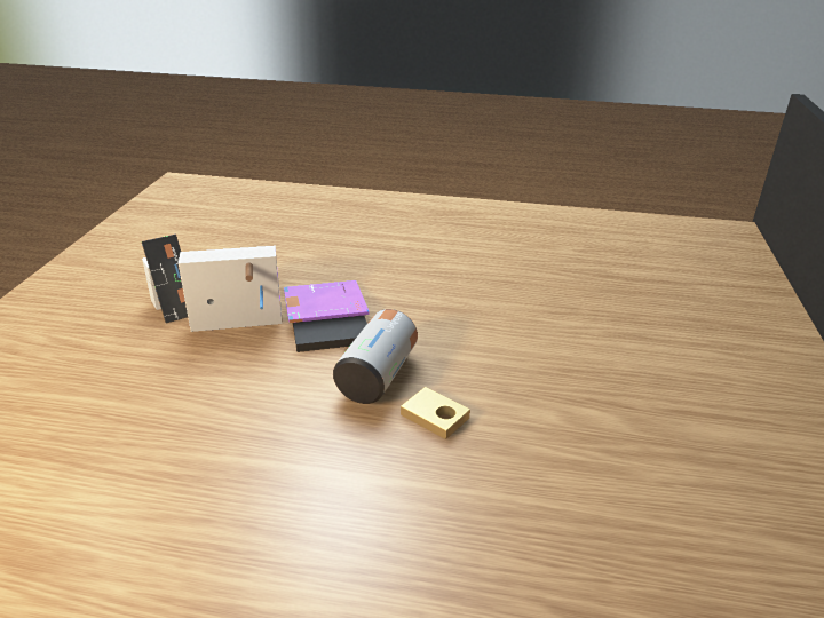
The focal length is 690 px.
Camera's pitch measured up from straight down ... 58 degrees
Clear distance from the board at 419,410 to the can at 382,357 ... 1.0 inches
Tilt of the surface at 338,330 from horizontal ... 0 degrees
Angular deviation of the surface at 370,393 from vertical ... 1 degree
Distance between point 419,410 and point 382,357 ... 2.9 inches
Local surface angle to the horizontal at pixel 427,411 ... 1 degree
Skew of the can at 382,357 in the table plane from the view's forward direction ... 20 degrees
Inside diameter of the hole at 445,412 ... 0.9 inches
